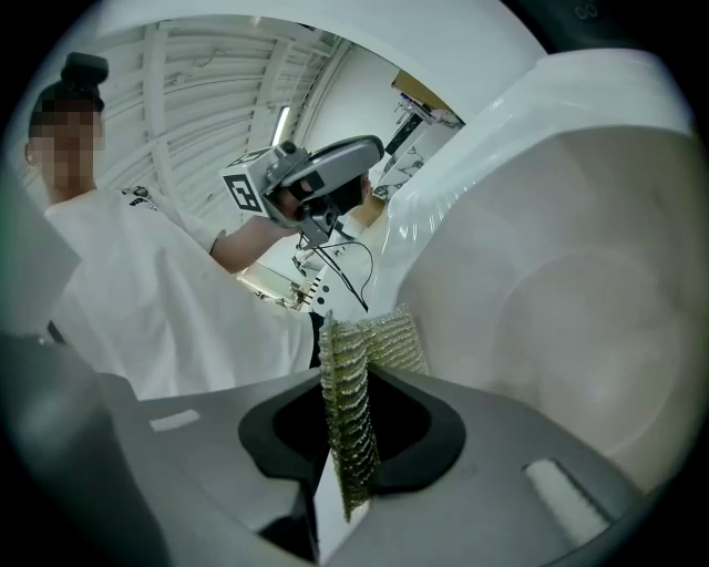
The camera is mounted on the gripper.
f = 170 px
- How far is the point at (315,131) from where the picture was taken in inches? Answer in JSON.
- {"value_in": 109.1}
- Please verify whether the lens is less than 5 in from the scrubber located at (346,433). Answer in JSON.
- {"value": true}
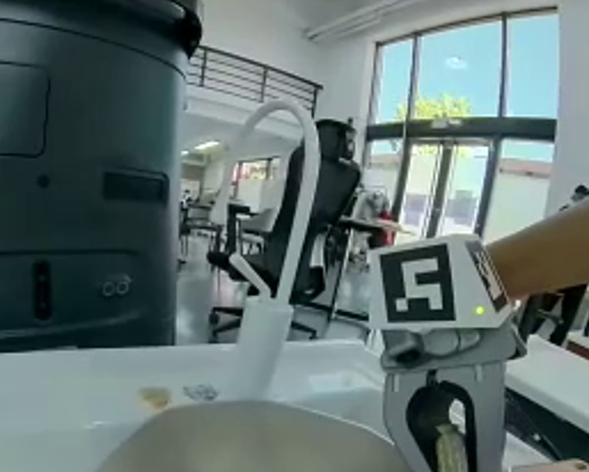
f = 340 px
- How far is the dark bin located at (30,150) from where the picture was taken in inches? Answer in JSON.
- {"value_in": 14.6}
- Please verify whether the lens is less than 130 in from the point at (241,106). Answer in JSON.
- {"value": false}
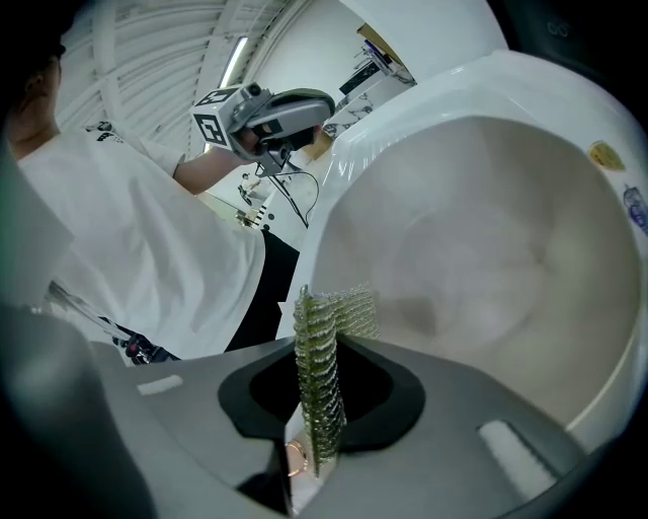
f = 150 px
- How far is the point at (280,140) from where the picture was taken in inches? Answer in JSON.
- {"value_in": 7.9}
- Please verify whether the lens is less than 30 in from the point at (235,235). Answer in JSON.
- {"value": true}
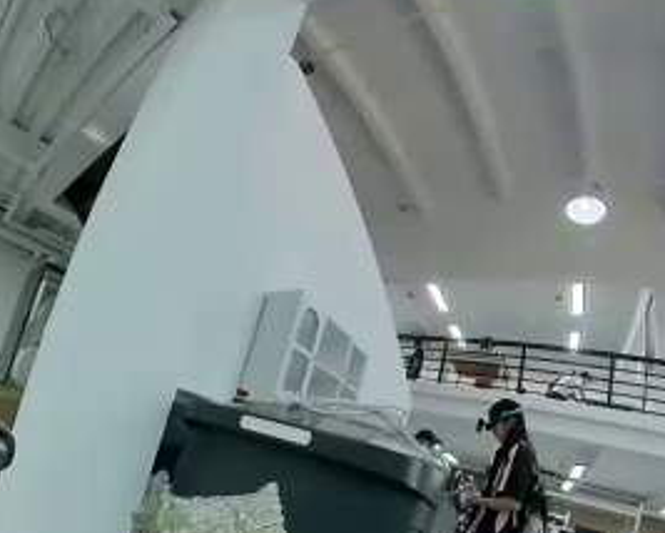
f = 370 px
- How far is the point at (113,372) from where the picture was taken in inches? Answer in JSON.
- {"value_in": 22.0}
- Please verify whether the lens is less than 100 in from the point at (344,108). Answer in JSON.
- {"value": false}
